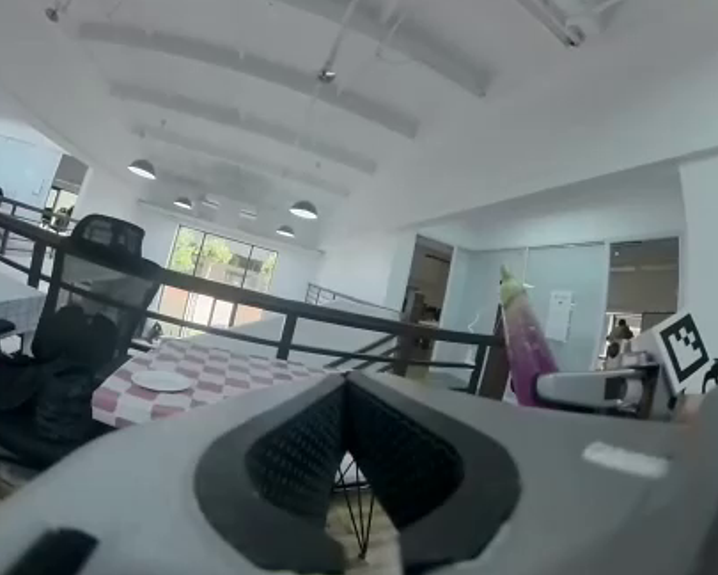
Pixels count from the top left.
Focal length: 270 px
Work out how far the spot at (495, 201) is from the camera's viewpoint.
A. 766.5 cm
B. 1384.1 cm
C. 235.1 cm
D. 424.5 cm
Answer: C
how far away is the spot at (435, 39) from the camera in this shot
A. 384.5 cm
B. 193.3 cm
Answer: B
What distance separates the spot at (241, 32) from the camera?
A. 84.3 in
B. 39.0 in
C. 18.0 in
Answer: A
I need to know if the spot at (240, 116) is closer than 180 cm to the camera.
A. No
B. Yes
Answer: A
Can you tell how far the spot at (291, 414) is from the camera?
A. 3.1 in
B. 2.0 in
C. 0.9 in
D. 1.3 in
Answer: A
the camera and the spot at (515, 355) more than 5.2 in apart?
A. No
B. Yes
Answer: B
